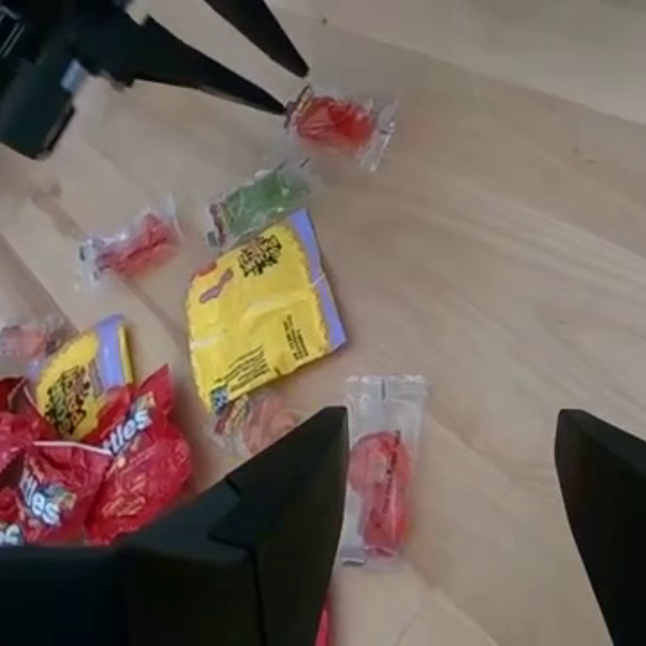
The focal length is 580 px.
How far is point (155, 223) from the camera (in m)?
0.35
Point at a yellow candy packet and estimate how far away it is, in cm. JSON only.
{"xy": [264, 323], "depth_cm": 26.7}
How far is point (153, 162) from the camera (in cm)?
37.3
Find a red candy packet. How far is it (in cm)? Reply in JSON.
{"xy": [65, 465], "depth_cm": 28.5}
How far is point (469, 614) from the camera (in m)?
0.20
